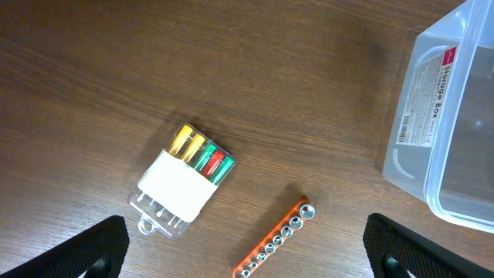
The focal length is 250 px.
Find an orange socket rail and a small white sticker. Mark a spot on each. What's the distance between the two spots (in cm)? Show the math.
Orange socket rail: at (304, 201), depth ≈ 27.4 cm
Small white sticker: at (422, 109), depth ≈ 21.4 cm
Difference in the image plane ≈ 12.9 cm
Depth difference = 27.4 − 21.4 = 6.0 cm
Straight-line distance = √(difference in the image plane² + depth difference²) = √(12.9² + 6.0²) = 14.2 cm
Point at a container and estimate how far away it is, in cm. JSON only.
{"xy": [440, 154], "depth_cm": 17.7}
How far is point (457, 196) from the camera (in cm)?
27.0
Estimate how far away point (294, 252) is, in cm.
28.3
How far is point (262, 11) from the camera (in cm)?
27.7
